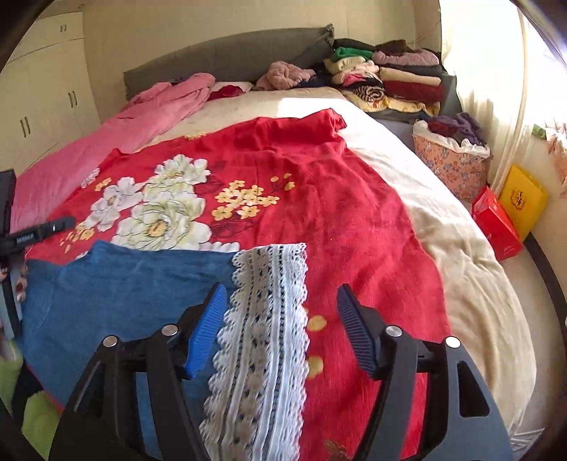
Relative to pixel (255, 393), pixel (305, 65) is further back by 53 in.
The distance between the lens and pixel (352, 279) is 7 in.
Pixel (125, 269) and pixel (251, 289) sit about 6 in from each other.
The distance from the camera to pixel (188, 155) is 17 in.
